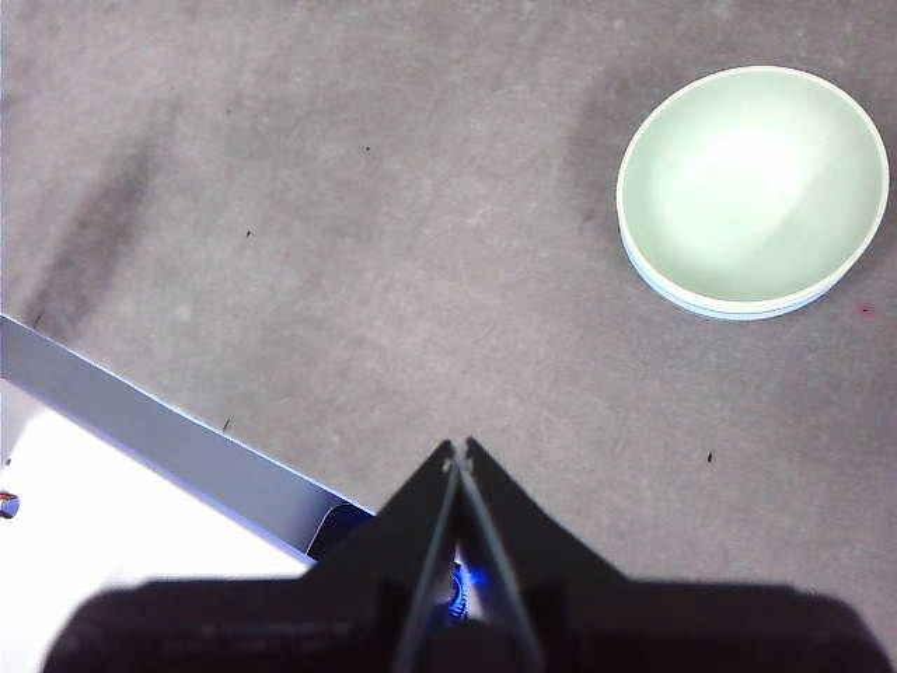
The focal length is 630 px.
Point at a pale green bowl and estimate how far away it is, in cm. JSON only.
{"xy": [751, 185], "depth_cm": 40.2}
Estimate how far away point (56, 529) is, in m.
0.51
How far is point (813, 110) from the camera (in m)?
0.35
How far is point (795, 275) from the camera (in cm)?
36.3
